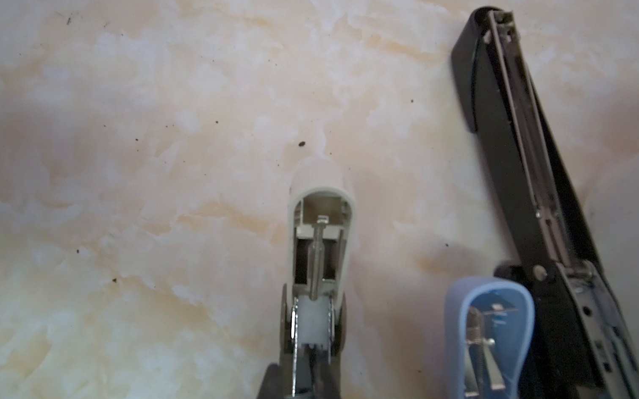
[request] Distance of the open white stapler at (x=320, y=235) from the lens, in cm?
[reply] 9.2
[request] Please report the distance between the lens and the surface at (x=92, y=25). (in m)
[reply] 0.187
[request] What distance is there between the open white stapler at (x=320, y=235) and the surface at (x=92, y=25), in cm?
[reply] 21.8
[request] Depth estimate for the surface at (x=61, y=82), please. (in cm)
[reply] 17.0
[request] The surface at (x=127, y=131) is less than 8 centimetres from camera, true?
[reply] Nope
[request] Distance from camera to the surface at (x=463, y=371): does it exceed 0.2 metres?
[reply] Nope
